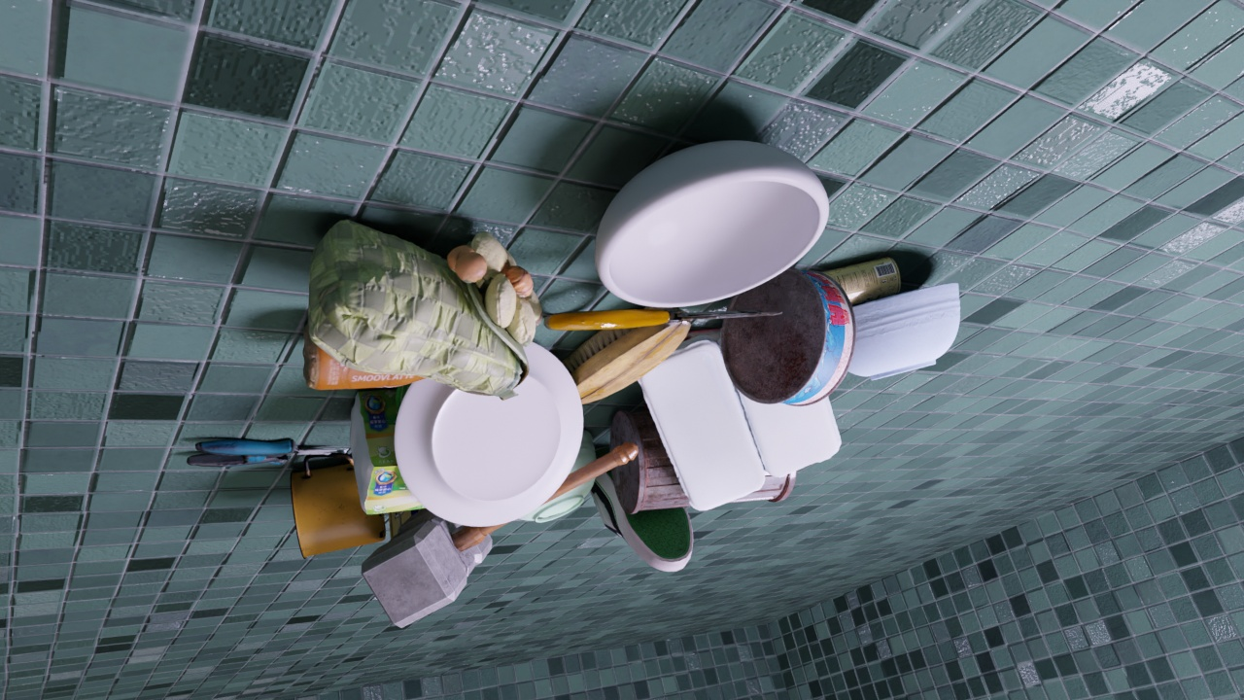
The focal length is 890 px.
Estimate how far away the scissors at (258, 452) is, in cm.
94.2
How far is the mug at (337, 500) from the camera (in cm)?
102.5
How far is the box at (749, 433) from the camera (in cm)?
96.0
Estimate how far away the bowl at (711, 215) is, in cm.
67.2
